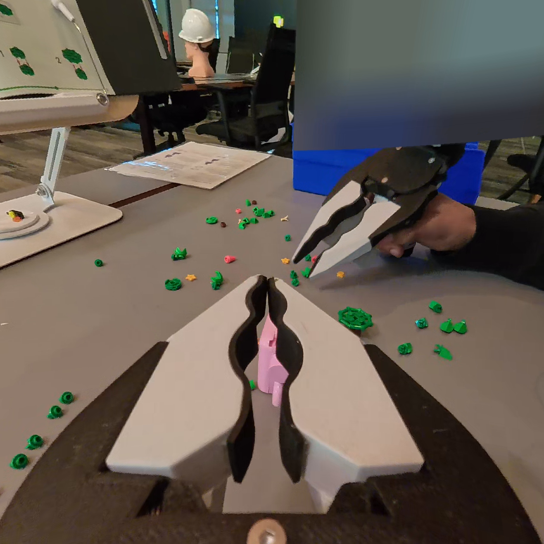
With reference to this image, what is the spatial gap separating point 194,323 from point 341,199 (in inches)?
10.77

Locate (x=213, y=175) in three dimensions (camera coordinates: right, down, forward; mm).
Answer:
(-110, -171, 646)

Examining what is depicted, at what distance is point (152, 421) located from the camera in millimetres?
69

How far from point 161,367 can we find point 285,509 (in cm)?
13.2

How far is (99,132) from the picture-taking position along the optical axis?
421.9cm

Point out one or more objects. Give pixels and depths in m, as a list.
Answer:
- blue bin [323,170]: 0.569 m
- paper sheet [189,164]: 0.705 m
- white book stand [1,235]: 0.388 m

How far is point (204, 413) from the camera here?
71 mm

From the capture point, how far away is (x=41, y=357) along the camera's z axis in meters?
0.24

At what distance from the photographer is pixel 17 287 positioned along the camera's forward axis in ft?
1.04

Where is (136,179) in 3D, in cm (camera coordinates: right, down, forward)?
(-23.9, -15.4, 60.8)

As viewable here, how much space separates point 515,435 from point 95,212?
1.689 ft

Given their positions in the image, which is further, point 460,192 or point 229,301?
point 460,192

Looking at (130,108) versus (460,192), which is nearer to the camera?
(130,108)

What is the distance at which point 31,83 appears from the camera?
13.03 inches

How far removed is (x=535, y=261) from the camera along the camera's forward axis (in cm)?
35.8

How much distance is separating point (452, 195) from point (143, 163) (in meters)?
0.56

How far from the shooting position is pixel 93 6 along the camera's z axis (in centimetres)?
39.7

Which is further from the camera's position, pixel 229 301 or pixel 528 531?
pixel 229 301
